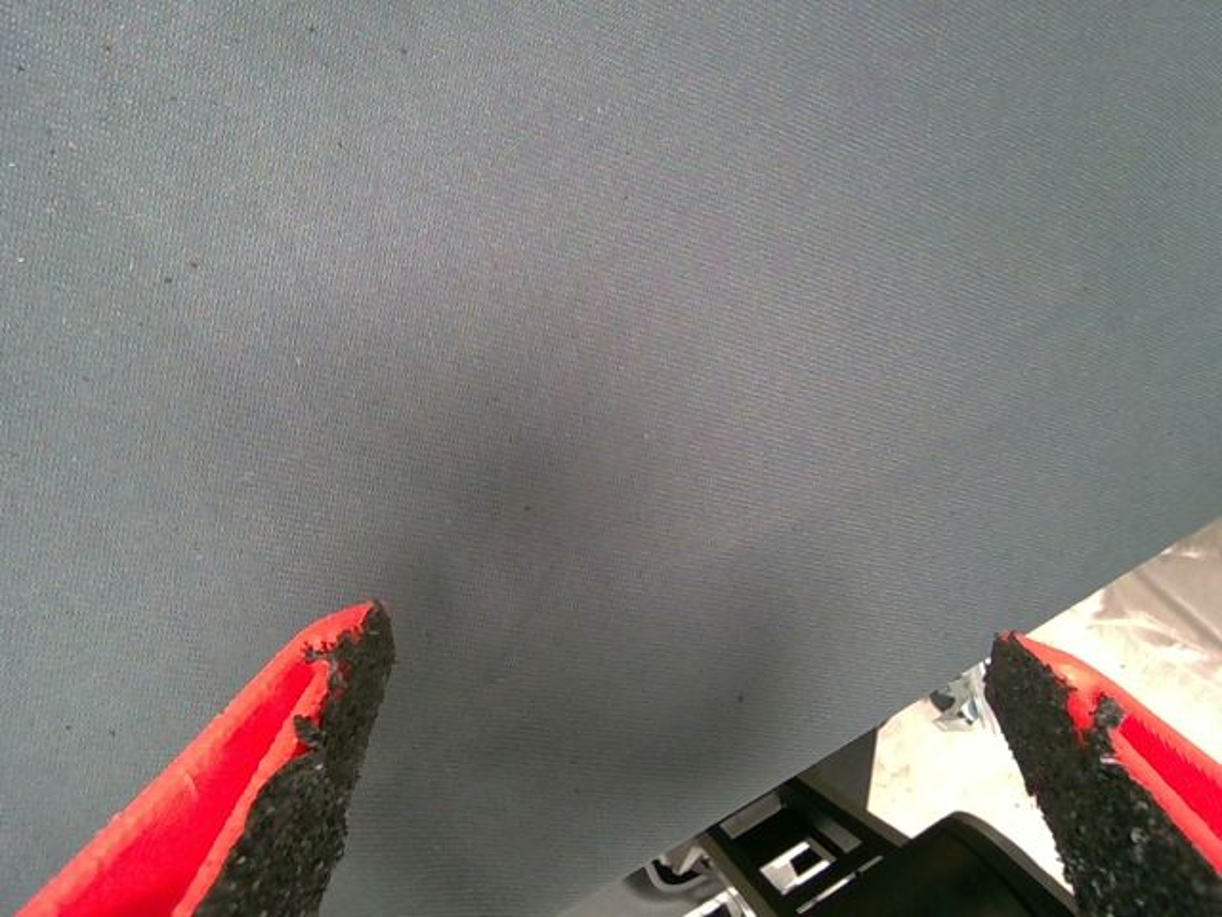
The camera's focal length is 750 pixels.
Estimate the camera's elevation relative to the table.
14.9 centimetres
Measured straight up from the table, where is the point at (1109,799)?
10.0 centimetres
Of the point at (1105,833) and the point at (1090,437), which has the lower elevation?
the point at (1090,437)
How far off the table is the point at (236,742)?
7.6 centimetres
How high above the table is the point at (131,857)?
8.5 centimetres
